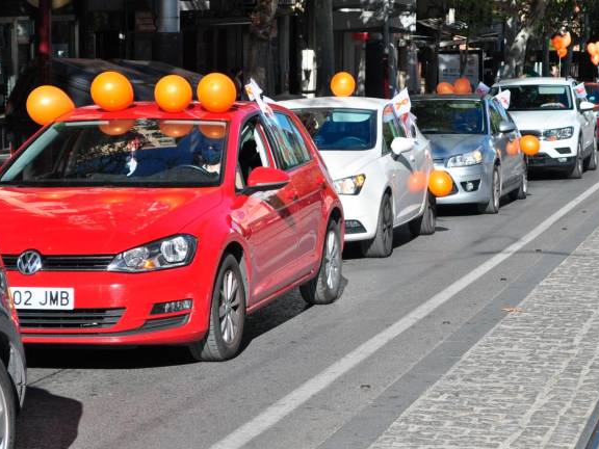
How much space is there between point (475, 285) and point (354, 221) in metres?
1.78

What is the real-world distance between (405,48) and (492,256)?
39.6 m

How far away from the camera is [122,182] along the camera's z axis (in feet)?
30.6

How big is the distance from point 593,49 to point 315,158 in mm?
44535

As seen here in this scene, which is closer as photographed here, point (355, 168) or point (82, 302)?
point (82, 302)

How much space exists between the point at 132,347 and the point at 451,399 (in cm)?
248

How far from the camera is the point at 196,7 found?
103ft

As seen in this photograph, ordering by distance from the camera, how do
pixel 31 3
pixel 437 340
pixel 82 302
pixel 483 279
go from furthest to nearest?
pixel 31 3
pixel 483 279
pixel 437 340
pixel 82 302

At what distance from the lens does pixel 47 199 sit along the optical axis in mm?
8997

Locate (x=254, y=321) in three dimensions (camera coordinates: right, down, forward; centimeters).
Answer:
(-32, 69, 1074)

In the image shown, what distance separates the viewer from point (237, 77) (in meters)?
36.1

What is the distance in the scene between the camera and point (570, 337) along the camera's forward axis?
32.4 ft

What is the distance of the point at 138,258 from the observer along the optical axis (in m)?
8.31

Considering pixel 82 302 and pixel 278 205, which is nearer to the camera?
pixel 82 302

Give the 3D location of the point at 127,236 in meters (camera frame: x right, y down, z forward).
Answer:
(-0.95, 0.07, 8.32)

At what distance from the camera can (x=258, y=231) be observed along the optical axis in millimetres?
9397

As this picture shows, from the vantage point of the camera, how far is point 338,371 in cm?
877

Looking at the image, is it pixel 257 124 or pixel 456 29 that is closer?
pixel 257 124

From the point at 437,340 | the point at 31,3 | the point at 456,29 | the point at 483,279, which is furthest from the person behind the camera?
the point at 456,29

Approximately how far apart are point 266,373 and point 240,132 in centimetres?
186

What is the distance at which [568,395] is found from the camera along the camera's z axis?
8038mm

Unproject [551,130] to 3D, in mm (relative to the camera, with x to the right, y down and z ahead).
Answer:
(4158, -1552, 24804)

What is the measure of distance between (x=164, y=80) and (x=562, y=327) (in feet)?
10.4
